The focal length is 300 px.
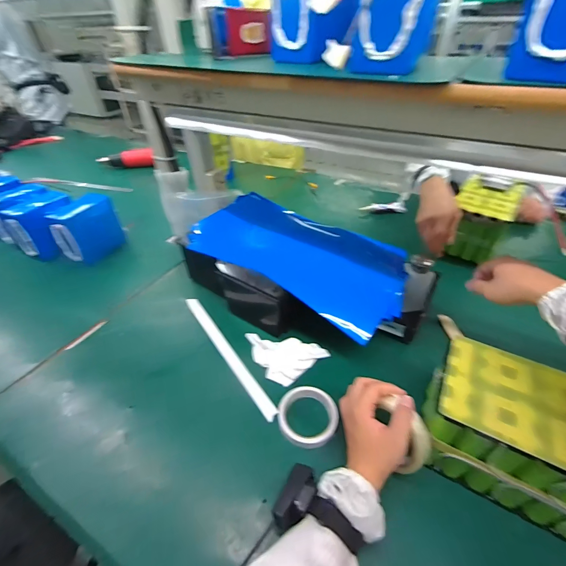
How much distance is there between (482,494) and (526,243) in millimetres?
817

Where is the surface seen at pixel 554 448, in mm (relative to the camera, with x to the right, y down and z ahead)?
(294, 179, 326)

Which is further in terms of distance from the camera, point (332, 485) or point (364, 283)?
point (364, 283)

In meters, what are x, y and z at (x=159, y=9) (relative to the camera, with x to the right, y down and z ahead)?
(-0.224, -0.497, 0.543)

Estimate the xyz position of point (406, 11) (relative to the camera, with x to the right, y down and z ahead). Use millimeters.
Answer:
(128, -283, 309)

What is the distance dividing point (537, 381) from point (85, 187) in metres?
1.466

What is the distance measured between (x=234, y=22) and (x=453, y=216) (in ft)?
1.753

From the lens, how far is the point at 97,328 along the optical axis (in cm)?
66.9

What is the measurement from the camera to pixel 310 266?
63.6 cm

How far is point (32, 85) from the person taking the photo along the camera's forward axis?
6.413 ft

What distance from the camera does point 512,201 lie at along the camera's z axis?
751 mm

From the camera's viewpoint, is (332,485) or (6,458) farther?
(6,458)

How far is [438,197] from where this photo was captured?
62.2 centimetres

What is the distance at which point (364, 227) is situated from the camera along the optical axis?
0.958 m

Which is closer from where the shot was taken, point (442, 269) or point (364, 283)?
point (364, 283)

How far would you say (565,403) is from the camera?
362 mm

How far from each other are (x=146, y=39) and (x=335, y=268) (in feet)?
1.949

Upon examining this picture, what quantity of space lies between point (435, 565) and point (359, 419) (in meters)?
0.210

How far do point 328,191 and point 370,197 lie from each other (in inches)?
6.53

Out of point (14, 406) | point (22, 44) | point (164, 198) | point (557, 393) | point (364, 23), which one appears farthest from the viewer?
point (22, 44)

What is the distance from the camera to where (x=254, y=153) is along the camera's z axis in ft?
4.478

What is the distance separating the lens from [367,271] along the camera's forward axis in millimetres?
626

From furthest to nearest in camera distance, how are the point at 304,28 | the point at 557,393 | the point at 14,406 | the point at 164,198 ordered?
the point at 164,198
the point at 14,406
the point at 304,28
the point at 557,393
